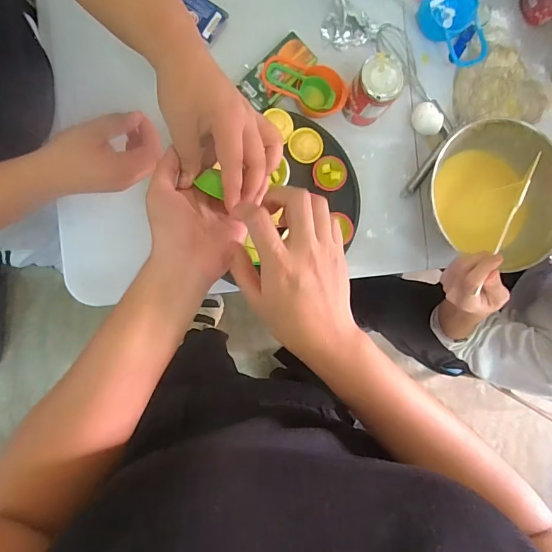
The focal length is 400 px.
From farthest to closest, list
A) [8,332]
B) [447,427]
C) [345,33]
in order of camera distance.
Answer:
1. [8,332]
2. [345,33]
3. [447,427]

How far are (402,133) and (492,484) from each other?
0.547 m

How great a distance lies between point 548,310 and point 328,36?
0.625 meters

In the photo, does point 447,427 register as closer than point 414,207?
Yes

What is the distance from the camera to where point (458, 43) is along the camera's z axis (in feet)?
2.248

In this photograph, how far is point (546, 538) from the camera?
0.303 m

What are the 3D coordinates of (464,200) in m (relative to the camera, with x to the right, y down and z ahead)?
(0.312, -0.126, 0.672)

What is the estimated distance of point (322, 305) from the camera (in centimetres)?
31.1

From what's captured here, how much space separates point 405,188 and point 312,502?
22.73 inches

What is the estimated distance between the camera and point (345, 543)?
18.8cm

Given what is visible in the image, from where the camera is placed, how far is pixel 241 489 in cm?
20.3

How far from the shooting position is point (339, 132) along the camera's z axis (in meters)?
0.684

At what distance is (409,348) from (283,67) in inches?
24.96

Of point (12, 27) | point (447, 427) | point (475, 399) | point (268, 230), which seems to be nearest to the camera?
point (268, 230)

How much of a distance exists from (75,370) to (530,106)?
0.782m

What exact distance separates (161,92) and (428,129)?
479mm

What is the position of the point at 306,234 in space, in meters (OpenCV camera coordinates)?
(0.023, -0.031, 0.299)

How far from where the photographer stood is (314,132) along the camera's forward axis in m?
0.641

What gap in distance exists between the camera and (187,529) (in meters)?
0.182

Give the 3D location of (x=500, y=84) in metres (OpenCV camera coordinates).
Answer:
(0.375, -0.320, 0.675)

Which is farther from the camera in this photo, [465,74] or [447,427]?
[465,74]

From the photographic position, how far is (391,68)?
0.589 meters
